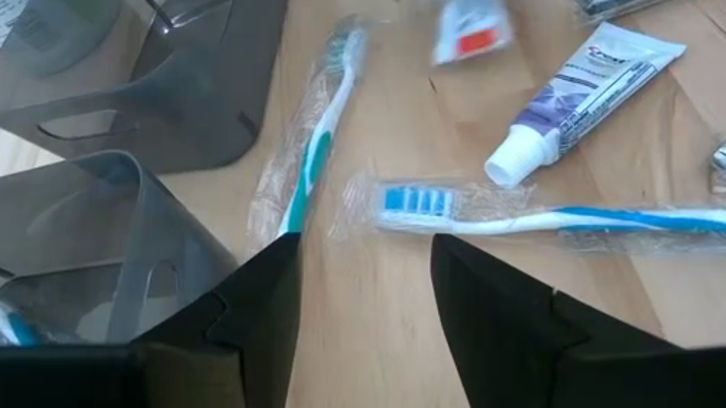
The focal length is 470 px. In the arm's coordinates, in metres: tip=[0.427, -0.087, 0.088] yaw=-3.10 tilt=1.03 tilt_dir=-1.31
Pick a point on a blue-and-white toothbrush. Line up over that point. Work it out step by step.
Blue-and-white toothbrush: at (414, 206)
Where the gripper would land: (434, 356)
Gap right in the image: about 0.001 m
Gap up in the image: about 0.057 m
Image right, in the arm's axes = (cos(yaw), sin(yaw)) = (cos(-3.10), sin(-3.10)) = (-0.999, -0.042)
Image up, in the arm's axes = (-sin(yaw), cos(yaw)) = (0.042, -0.999)
Move = gap right * image right + gap up * image up = 0.001 * (-0.999, -0.042) + 0.057 * (0.042, -0.999) = (0.001, -0.057) m
Target = tip + move = (0.427, -0.087) + (0.001, -0.057) = (0.428, -0.144) m
Distance to move = sqrt(0.001^2 + (-0.057)^2) = 0.057 m
Lined up before moving (within 0.02 m)? 0.057 >= 0.02, so no
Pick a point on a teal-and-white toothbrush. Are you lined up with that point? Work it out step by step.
Teal-and-white toothbrush: at (347, 46)
Where the gripper would land: (434, 356)
Gap right in the image: about -0.022 m
Gap up in the image: about 0.165 m
Image right, in the arm's axes = (cos(yaw), sin(yaw)) = (cos(-3.10), sin(-3.10)) = (-0.999, -0.042)
Image up, in the arm's axes = (-sin(yaw), cos(yaw)) = (0.042, -0.999)
Move = gap right * image right + gap up * image up = -0.022 * (-0.999, -0.042) + 0.165 * (0.042, -0.999) = (0.029, -0.164) m
Target = tip + move = (0.427, -0.087) + (0.029, -0.164) = (0.456, -0.251) m
Distance to move = sqrt(0.029^2 + (-0.164)^2) = 0.167 m
Lined up (within 0.02 m)? 0.167 >= 0.02, so no
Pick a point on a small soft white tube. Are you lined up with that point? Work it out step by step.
Small soft white tube: at (620, 57)
Where the gripper would land: (434, 356)
Gap right in the image: about 0.101 m
Gap up in the image: about 0.113 m
Image right, in the arm's axes = (cos(yaw), sin(yaw)) = (cos(-3.10), sin(-3.10)) = (-0.999, -0.042)
Image up, in the arm's axes = (-sin(yaw), cos(yaw)) = (0.042, -0.999)
Move = gap right * image right + gap up * image up = 0.101 * (-0.999, -0.042) + 0.113 * (0.042, -0.999) = (-0.096, -0.117) m
Target = tip + move = (0.427, -0.087) + (-0.096, -0.117) = (0.331, -0.204) m
Distance to move = sqrt((-0.096)^2 + (-0.117)^2) = 0.151 m
Lined up (within 0.02 m)? 0.151 >= 0.02, so no
